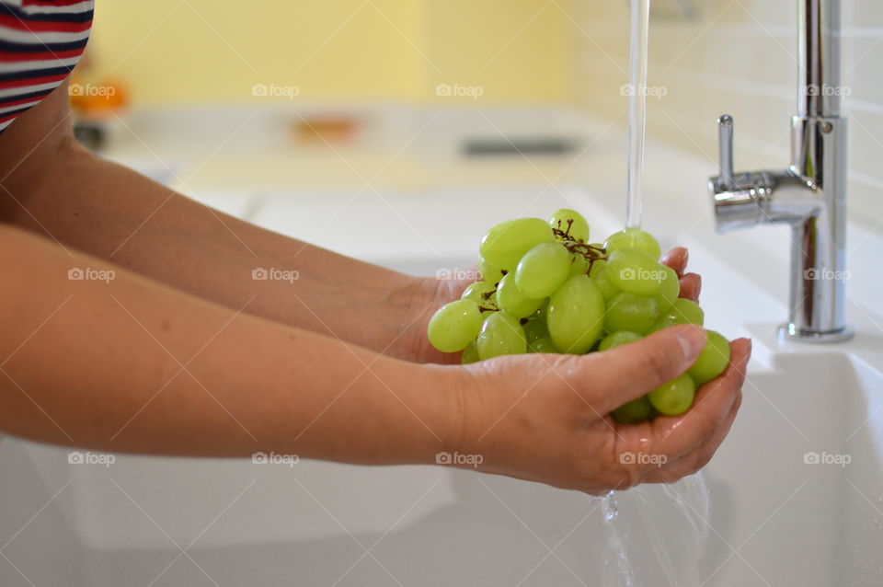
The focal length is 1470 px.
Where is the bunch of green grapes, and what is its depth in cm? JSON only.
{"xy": [574, 303], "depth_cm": 80.3}
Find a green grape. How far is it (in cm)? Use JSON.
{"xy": [576, 315], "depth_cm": 80.0}
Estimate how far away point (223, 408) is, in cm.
69.9
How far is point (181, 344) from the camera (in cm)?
69.4
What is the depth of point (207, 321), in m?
0.71
